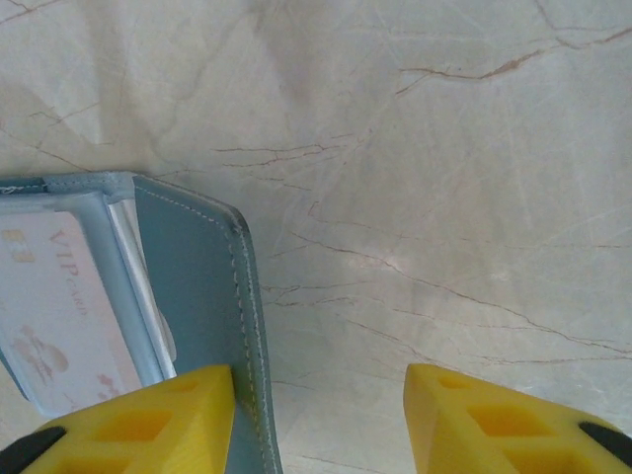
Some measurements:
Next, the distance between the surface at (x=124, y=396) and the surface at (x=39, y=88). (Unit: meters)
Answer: 0.097 meters
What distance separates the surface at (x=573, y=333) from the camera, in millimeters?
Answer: 107 millimeters
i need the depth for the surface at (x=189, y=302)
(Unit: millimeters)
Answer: 109 millimeters
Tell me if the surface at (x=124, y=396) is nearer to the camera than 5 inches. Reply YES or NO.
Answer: YES
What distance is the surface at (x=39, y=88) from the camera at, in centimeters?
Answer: 11.5 centimeters
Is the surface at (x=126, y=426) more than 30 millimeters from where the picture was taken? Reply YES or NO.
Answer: YES
